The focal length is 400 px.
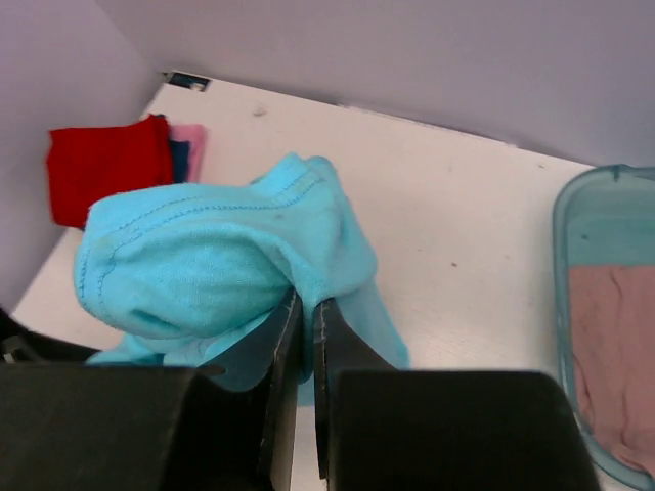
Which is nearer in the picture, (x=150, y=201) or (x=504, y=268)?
(x=150, y=201)

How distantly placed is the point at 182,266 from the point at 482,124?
608 millimetres

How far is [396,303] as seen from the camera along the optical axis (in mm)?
585

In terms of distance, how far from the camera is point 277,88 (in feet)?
2.568

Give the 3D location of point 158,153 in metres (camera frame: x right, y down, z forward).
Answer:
(-0.291, -0.168, 0.684)

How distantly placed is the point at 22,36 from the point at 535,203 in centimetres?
87.0

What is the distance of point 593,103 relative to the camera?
1.647 ft

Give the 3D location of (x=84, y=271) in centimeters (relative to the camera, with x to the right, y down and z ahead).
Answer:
(-7.8, 0.6, 12.8)

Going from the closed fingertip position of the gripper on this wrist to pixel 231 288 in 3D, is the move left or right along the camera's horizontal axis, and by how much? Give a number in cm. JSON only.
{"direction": "left", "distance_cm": 2.6}

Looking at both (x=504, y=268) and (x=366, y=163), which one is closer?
(x=504, y=268)

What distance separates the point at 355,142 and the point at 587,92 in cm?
34.4

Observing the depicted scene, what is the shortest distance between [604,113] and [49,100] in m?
0.899

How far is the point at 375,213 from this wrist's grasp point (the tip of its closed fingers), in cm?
50.5

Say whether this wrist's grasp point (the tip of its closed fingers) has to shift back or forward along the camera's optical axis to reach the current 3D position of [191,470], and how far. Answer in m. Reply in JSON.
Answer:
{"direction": "back", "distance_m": 0.107}

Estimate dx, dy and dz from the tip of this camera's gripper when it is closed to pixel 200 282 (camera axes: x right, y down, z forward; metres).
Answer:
(-0.036, -0.006, -0.017)

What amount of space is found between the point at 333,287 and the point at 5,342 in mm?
317

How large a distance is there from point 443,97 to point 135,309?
0.594 m

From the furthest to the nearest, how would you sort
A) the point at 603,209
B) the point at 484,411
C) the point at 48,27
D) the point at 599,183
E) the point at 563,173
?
the point at 48,27
the point at 563,173
the point at 603,209
the point at 599,183
the point at 484,411

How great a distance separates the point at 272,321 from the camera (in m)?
0.108

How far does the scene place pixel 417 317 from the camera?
1.874ft

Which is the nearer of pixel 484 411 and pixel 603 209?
pixel 484 411

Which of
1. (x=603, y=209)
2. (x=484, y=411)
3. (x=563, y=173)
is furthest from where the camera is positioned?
(x=563, y=173)

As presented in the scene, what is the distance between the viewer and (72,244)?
0.773 meters

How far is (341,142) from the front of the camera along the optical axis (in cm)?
70.6

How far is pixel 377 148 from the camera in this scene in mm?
683

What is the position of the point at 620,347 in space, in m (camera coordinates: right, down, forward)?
(0.358, 0.117, 0.485)

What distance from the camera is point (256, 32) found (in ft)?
2.149
